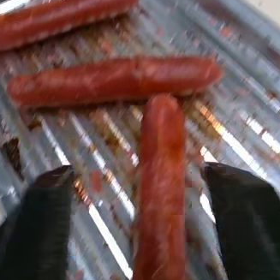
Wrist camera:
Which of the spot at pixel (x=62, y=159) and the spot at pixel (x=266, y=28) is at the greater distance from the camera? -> The spot at pixel (x=266, y=28).
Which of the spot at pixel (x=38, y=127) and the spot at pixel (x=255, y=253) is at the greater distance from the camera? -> The spot at pixel (x=38, y=127).
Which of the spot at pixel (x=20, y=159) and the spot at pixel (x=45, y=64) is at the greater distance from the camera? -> The spot at pixel (x=45, y=64).
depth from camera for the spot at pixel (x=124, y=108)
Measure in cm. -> 15.8 centimetres.
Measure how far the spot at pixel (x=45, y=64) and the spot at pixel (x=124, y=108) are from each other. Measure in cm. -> 5.1 centimetres.
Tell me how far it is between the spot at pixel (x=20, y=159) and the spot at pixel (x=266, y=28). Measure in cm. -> 13.7 centimetres.
